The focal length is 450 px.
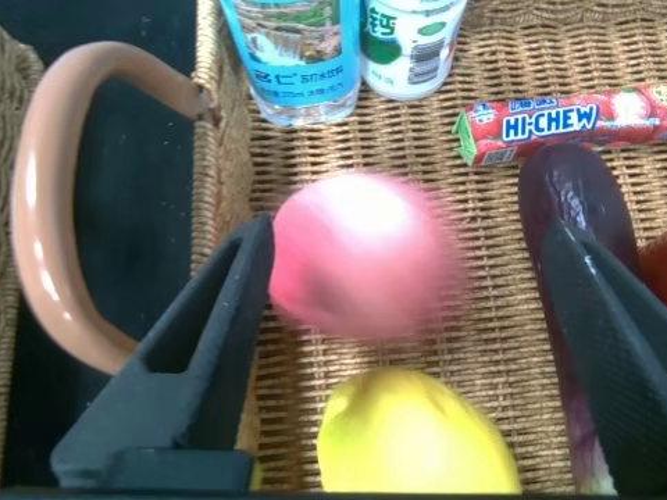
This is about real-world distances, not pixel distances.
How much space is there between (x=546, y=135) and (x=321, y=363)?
0.161 metres

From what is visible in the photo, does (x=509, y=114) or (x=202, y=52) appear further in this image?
(x=509, y=114)

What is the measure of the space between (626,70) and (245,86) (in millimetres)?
222

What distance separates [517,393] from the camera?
208mm

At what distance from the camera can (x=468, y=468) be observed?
0.491 feet

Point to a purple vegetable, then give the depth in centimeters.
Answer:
(574, 188), 17.9 centimeters

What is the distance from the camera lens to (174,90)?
0.175 meters

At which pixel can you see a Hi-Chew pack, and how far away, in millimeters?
(578, 121), 221 millimeters

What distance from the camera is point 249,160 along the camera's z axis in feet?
0.796

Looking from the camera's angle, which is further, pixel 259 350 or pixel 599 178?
pixel 259 350

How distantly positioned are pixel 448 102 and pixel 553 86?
0.210 feet

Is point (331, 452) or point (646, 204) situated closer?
point (331, 452)

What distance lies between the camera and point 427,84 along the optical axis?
0.238 metres

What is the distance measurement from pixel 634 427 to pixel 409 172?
185 millimetres

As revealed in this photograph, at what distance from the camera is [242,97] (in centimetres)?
23.6

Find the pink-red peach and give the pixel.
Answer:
(366,257)

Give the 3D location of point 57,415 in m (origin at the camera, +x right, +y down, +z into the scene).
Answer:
(-0.131, 0.079, 0.225)

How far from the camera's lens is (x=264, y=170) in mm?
248

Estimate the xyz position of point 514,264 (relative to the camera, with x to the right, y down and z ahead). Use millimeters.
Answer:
(94, 8, 227)

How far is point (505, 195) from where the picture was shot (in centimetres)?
23.8
